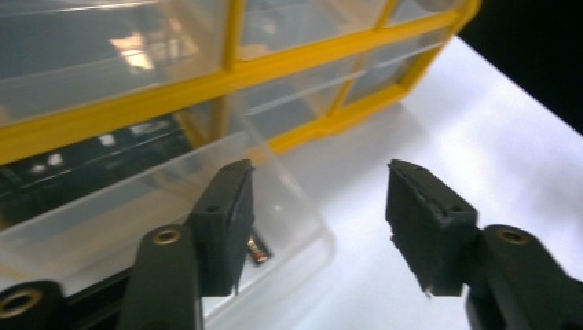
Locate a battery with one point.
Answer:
(257, 250)

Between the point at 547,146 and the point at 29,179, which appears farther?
the point at 547,146

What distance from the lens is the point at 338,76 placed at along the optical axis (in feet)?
0.712

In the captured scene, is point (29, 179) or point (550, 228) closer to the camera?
point (29, 179)

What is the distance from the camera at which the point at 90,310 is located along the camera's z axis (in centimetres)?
6.2

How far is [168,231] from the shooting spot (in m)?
0.071

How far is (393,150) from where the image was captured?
0.329 m

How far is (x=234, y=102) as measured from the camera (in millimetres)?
166

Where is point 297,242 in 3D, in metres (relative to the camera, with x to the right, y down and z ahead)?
(0.005, 0.063, 0.243)

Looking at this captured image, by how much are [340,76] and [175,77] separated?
12.1 cm

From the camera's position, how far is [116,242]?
197mm

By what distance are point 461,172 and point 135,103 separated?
1.112ft

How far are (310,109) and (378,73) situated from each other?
0.091 metres

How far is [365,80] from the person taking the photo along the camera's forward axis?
288 millimetres

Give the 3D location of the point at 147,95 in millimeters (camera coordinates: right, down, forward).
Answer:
(-65, -32, 134)

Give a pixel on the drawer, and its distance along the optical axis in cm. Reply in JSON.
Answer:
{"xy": [139, 222], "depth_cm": 19.5}

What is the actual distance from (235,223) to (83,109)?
0.293 feet

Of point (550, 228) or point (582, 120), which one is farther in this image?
point (582, 120)

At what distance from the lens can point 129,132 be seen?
234mm
